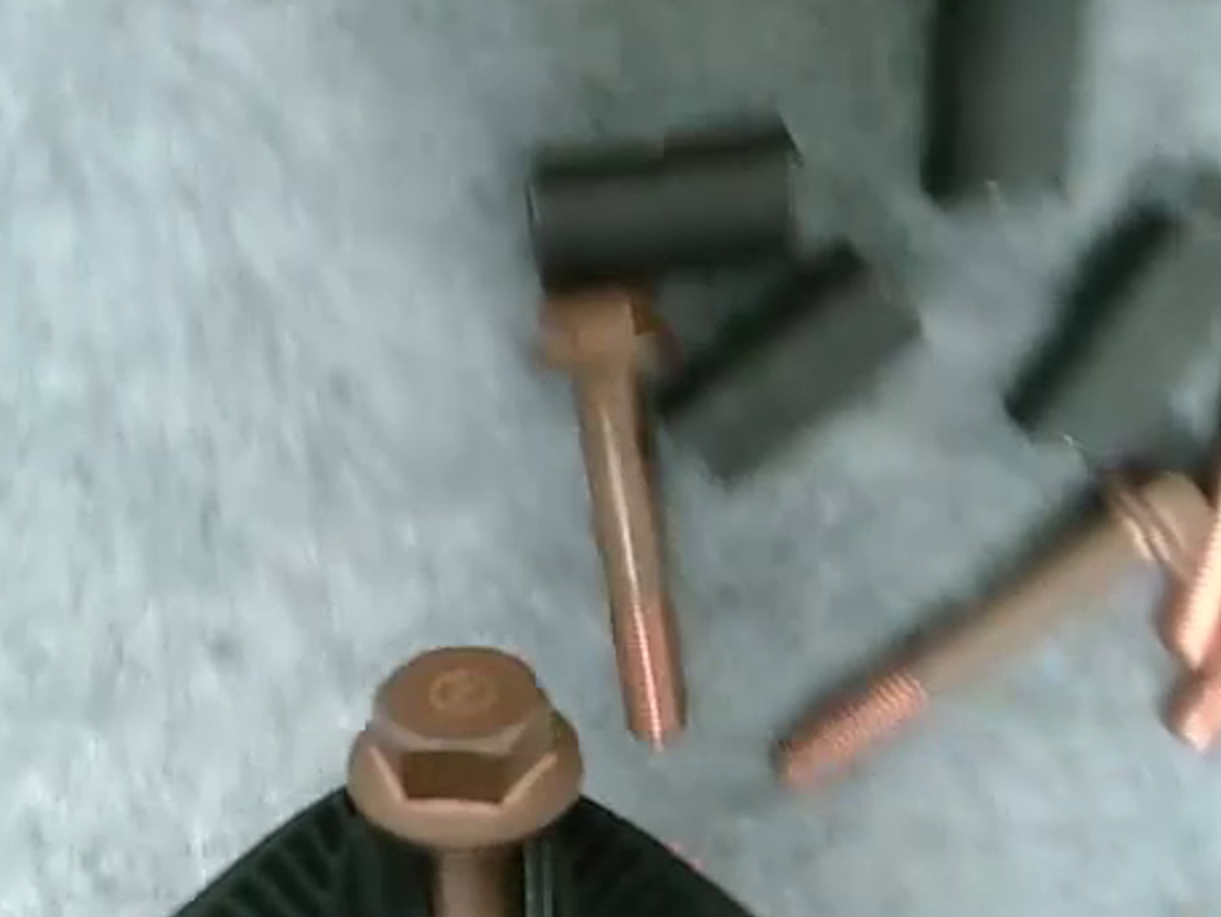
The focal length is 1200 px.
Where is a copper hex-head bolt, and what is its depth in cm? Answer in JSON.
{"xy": [1155, 521], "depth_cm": 17.6}
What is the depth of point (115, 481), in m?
0.18
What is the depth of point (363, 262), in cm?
17.4
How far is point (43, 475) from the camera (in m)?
0.18
